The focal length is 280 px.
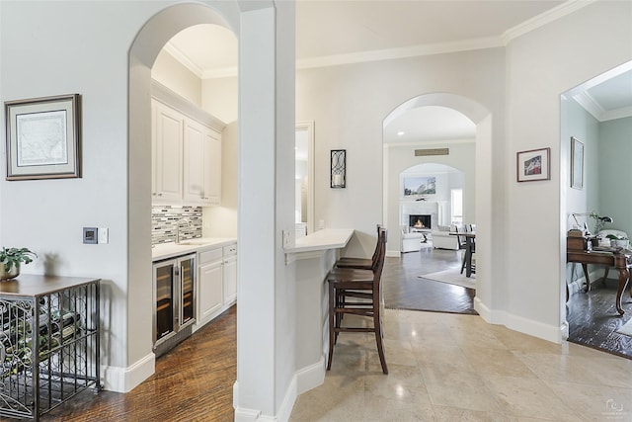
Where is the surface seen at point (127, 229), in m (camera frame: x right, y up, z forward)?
(-1.34, -0.13, 1.97)

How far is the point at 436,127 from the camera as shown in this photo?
649cm

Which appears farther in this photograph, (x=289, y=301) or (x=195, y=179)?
(x=195, y=179)

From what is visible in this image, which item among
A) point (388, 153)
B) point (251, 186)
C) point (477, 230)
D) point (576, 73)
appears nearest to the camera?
point (251, 186)

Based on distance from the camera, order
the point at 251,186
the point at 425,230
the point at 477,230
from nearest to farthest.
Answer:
the point at 251,186 → the point at 477,230 → the point at 425,230

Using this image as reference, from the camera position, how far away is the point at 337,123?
350 centimetres

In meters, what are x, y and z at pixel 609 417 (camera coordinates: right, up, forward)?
(1.83, -1.29, 1.73)

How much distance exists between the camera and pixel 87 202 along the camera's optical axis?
2023mm

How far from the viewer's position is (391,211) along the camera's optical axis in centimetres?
786

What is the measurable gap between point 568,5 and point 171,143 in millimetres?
4065

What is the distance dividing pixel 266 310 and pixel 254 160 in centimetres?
84

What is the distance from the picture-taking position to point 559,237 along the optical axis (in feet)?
9.00

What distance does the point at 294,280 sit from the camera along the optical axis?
6.11 ft

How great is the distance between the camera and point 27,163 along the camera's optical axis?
208cm

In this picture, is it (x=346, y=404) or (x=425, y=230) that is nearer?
(x=346, y=404)

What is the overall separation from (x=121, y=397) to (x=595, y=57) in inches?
184

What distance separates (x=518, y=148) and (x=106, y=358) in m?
4.23

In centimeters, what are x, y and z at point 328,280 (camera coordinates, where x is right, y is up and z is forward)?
(9, -53, 213)

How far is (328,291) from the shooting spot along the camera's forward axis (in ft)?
7.64

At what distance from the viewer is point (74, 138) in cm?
202

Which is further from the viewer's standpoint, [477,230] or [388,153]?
[388,153]

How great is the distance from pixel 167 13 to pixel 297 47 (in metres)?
1.66

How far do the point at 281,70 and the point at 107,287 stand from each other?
6.34ft
